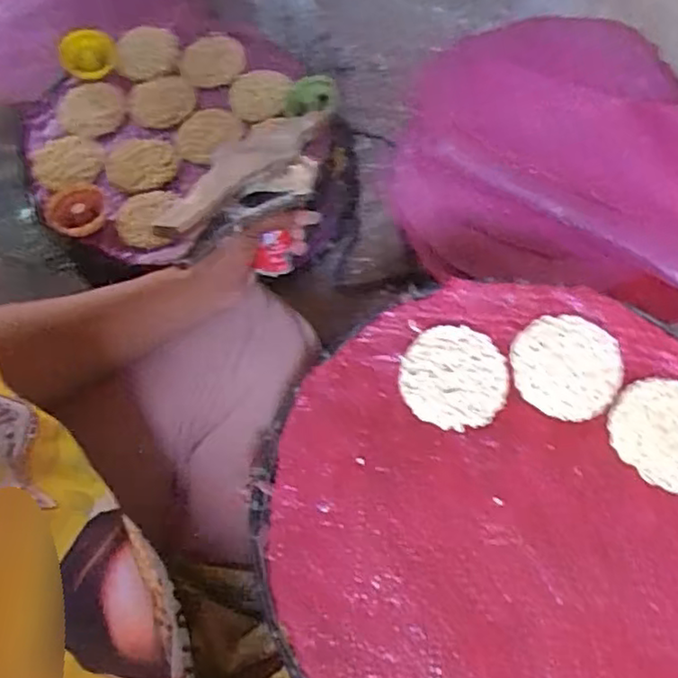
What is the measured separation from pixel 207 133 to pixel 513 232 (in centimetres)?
38.2

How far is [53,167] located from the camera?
0.718 meters

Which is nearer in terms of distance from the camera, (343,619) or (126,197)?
(343,619)

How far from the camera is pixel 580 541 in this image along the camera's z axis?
16.88 inches

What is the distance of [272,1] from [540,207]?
544 mm

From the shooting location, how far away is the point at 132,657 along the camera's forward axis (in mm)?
331

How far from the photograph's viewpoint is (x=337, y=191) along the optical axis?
781mm

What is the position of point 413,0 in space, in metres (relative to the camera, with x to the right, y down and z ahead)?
(0.114, -0.520, 1.002)

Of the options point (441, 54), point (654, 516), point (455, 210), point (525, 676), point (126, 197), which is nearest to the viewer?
point (525, 676)

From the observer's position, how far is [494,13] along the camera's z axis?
1.012m

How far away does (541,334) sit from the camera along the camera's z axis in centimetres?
48.9

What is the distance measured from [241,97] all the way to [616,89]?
47.6 centimetres

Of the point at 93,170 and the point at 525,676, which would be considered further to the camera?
the point at 93,170

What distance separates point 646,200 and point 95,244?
63.4 cm

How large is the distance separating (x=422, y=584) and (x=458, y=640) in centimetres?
3.9

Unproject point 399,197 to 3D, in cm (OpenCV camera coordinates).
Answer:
(7.6, -17.8, 81.9)

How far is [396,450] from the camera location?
461mm

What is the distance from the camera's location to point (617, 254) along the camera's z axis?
756mm

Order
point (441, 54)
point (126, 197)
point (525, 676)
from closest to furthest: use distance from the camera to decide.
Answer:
point (525, 676)
point (126, 197)
point (441, 54)

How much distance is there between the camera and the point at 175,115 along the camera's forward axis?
0.763m

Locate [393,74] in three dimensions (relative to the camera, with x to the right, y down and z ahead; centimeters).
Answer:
(7.7, -37.3, 91.9)

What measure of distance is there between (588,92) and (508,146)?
12.8 cm

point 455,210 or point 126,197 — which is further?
point 455,210
